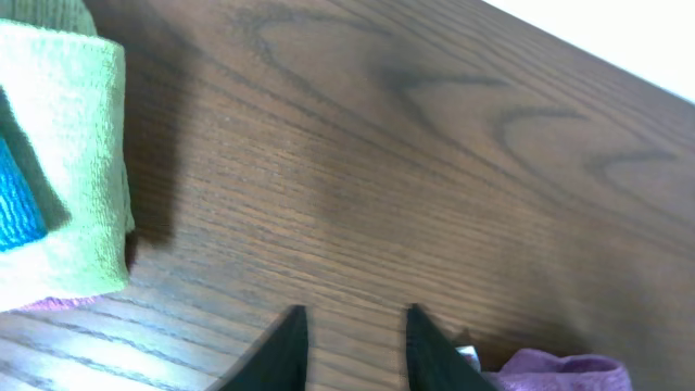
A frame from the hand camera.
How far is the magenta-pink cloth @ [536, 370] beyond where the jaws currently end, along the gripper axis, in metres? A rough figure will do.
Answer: Something like 0.09 metres.
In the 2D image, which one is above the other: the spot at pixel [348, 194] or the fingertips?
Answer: The spot at pixel [348, 194] appears above the fingertips in the 2D image.
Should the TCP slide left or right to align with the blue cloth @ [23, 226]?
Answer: The blue cloth @ [23, 226]? left.
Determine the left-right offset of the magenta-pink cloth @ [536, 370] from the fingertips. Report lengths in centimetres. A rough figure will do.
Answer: I'd say 13 centimetres right.
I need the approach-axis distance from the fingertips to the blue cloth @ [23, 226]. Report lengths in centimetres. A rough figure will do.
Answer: About 4 centimetres, forward only.
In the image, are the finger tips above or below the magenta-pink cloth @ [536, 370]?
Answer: In the image, the finger tips are above the magenta-pink cloth @ [536, 370].
